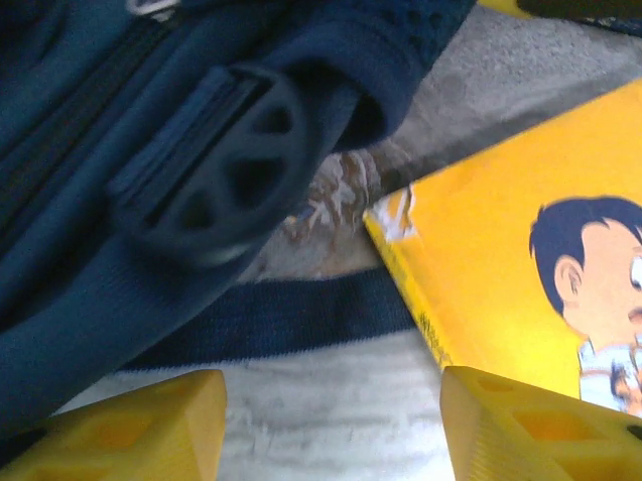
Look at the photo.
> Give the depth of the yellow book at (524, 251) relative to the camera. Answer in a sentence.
Seen from the camera, the yellow book at (524, 251) lies at a depth of 131 millimetres.
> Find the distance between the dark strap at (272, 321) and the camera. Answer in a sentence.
The depth of the dark strap at (272, 321) is 130 millimetres.
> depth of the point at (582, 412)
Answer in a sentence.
The depth of the point at (582, 412) is 66 millimetres.
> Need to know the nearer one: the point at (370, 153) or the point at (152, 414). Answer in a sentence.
Comparing the point at (370, 153) and the point at (152, 414), the smaller distance from the camera belongs to the point at (152, 414).
